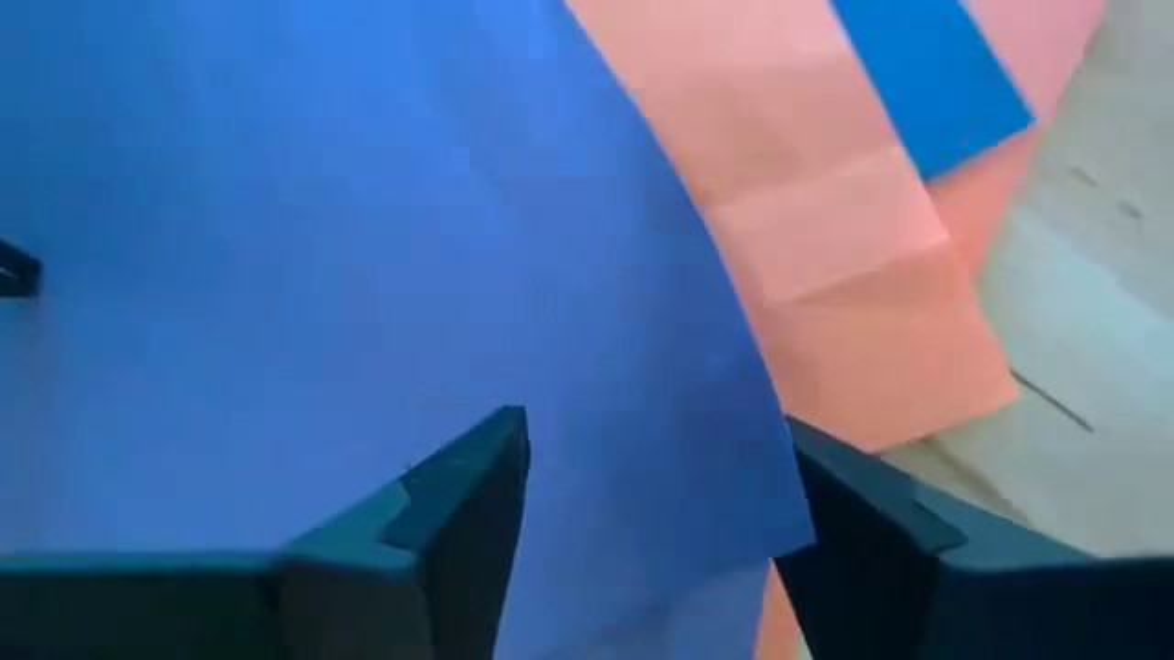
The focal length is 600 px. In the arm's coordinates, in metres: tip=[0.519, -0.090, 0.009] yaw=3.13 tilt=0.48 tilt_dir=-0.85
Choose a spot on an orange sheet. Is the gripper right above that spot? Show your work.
Orange sheet: at (743, 79)
Spot straight below the gripper: (665, 420)
Offset right in the picture ~ 0.016 m
Offset up in the picture ~ 0.069 m
Picture right, in the arm's axes = (cos(yaw), sin(yaw)) = (cos(3.13), sin(3.13)) = (-1.000, 0.012)
Picture up, in the arm's axes = (-sin(yaw), cos(yaw)) = (-0.012, -1.000)
Move = offset right * picture right + offset up * picture up = 0.016 * (-1.000, 0.012) + 0.069 * (-0.012, -1.000) = (-0.017, -0.069) m
Goal = tip + move = (0.519, -0.090) + (-0.017, -0.069) = (0.502, -0.159) m
Distance to move = sqrt((-0.017)**2 + (-0.069)**2) = 0.071 m
Lined up (within 0.02 m)? 0.071 >= 0.02, so no
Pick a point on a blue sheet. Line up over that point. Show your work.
Blue sheet: at (956, 107)
Spot straight below the gripper: (665, 420)
Offset right in the picture ~ 0.053 m
Offset up in the picture ~ 0.060 m
Picture right, in the arm's axes = (cos(yaw), sin(yaw)) = (cos(3.13), sin(3.13)) = (-1.000, 0.012)
Picture up, in the arm's axes = (-sin(yaw), cos(yaw)) = (-0.012, -1.000)
Move = offset right * picture right + offset up * picture up = 0.053 * (-1.000, 0.012) + 0.060 * (-0.012, -1.000) = (-0.054, -0.059) m
Goal = tip + move = (0.519, -0.090) + (-0.054, -0.059) = (0.465, -0.149) m
Distance to move = sqrt((-0.054)**2 + (-0.059)**2) = 0.080 m
Lined up before moving (within 0.02 m)? 0.080 >= 0.02, so no
